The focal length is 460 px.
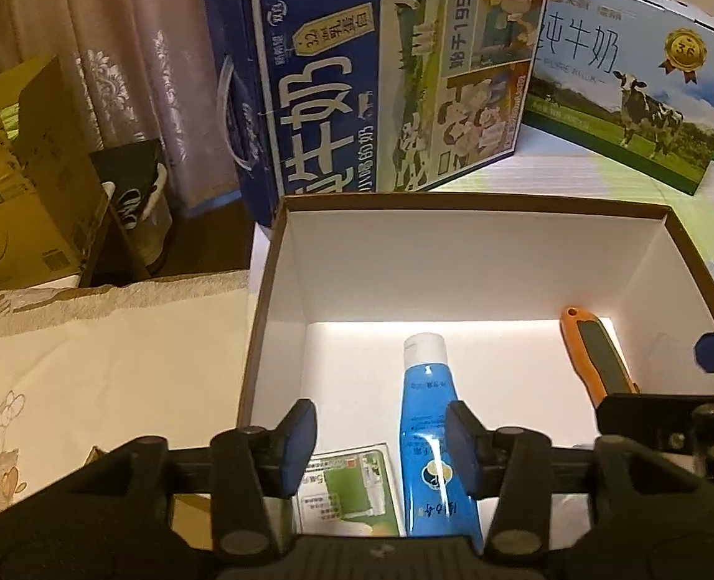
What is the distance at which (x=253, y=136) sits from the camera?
0.987ft

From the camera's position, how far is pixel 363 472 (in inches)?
9.24

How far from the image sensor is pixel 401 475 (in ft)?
0.867

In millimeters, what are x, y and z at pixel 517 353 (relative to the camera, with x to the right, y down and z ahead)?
(114, 45, 315)

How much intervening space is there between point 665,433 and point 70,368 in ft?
2.527

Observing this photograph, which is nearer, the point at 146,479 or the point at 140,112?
the point at 146,479

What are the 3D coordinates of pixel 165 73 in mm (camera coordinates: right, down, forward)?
(-581, -648, 1200)

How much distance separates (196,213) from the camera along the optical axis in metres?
1.579

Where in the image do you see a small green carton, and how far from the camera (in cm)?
[347,490], 22.9 cm

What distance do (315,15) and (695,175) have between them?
0.443m

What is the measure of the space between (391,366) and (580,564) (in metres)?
0.264

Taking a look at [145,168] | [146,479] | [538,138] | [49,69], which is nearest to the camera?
[146,479]

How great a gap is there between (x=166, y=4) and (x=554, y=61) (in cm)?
111.7

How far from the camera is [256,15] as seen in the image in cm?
22.7

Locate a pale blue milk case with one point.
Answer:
(637, 82)

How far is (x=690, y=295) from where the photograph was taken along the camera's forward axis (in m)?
0.223

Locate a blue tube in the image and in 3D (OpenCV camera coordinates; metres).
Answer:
(431, 430), at (0.044, 0.084, 0.265)

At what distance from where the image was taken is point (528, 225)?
26.2 centimetres

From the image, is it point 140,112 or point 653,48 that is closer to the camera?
point 653,48

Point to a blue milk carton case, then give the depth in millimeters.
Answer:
[375, 76], 305 millimeters

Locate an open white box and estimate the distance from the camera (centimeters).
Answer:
[475, 269], 29.1 centimeters

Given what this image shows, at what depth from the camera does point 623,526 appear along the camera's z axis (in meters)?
0.056

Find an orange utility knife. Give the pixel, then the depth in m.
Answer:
(596, 356), 0.289 m
